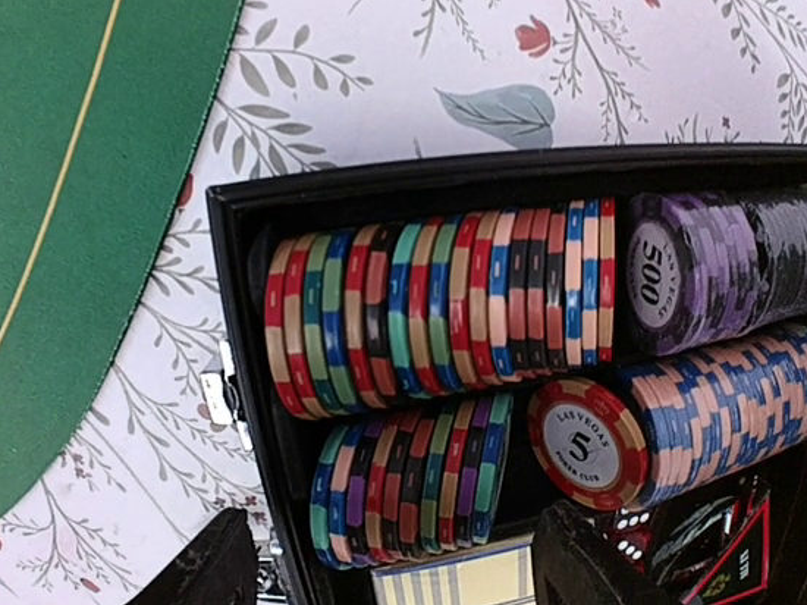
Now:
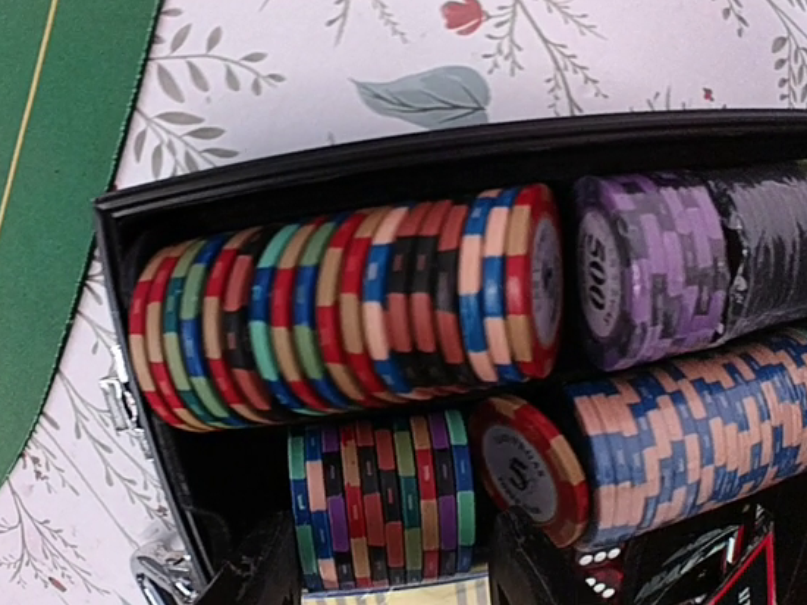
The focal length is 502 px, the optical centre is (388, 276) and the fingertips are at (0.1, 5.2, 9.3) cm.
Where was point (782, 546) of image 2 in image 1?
[776, 512]
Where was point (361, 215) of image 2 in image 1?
[475, 218]
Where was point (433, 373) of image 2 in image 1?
[536, 358]
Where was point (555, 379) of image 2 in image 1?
[613, 363]
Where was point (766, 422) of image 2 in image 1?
[778, 398]
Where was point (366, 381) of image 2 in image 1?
[481, 365]
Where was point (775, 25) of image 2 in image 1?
[781, 63]
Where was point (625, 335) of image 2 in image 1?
[683, 325]
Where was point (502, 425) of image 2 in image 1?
[568, 403]
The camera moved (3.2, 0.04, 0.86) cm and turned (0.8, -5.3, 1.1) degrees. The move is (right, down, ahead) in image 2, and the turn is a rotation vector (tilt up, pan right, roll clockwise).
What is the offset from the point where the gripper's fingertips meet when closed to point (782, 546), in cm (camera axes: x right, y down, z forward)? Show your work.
In image 1: (776, 512)
Lens distortion: too large to triangulate
Estimated depth ≈ 11.4 cm
Right of the camera ≈ 13.2 cm
Down from the camera ≈ 9.1 cm
Offset = (right, down, depth) − fingertips = (13.2, 9.1, 11.4) − (0.1, 5.2, 9.3) = (13.1, 3.9, 2.1) cm
Between the fingers? no
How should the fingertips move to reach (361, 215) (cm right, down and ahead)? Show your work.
In image 1: (475, 218)
Lens distortion: small
With the camera's turn undone = (475, 218) rotated by (-0.8, 5.3, -1.1) degrees = (522, 222)
Shift in x = 522 − 361 = 161 px
Pixels from centre = 522 − 388 = 134 px
Depth = (focal length × move right − pixels from centre × move ahead) ÷ shift = (502 × 3.2 − 134 × 0.86) ÷ 161 = (1606.4 − 115.24) ÷ 161 = 1491.16 ÷ 161 = 9.3 cm
Right of the camera = (x − centre x) × depth ÷ focal length = (361 − 388) × 9.3 ÷ 502 = -0.5 cm
Down from the camera = (y − centre y) × depth ÷ focal length = (215 − 276) × 9.3 ÷ 502 = -1.1 cm
Offset = (right, down, depth) − fingertips = (-0.5, -1.1, 9.3) − (0.1, 5.2, 9.3) = (-0.6, -6.3, 0.0) cm
Between the fingers? no
